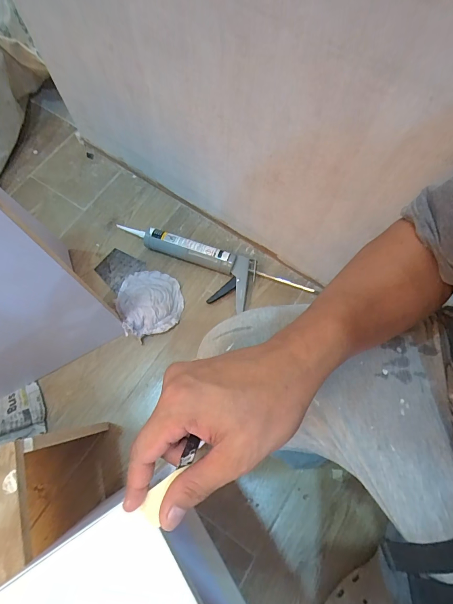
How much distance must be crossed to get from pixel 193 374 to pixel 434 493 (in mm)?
255

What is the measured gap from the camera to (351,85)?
0.378 meters

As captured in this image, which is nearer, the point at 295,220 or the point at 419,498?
the point at 419,498

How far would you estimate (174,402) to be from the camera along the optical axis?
19.9 centimetres

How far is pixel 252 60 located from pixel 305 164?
0.165 meters

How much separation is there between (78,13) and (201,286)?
555 millimetres

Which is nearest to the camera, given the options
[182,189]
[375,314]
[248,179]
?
[375,314]

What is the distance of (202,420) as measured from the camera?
199mm

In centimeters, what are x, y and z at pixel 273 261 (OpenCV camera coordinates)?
(12.3, -10.7, 84.9)

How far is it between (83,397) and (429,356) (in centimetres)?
69.6

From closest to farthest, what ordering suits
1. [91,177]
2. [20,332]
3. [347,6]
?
1. [347,6]
2. [20,332]
3. [91,177]

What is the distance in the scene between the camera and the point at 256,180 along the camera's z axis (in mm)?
627

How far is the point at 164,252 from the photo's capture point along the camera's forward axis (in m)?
0.823

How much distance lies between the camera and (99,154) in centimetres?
93.1

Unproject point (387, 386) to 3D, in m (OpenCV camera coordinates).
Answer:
(0.157, 0.083, 0.315)

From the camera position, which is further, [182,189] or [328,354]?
[182,189]

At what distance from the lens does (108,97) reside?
68.4 cm

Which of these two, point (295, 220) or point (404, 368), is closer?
point (404, 368)

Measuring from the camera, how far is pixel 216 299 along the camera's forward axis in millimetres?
800

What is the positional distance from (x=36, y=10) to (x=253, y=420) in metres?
0.802

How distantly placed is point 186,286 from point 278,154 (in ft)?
1.306

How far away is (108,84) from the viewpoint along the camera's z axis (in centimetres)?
64.6

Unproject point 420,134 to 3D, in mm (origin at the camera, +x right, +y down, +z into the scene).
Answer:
(228, -197, 378)
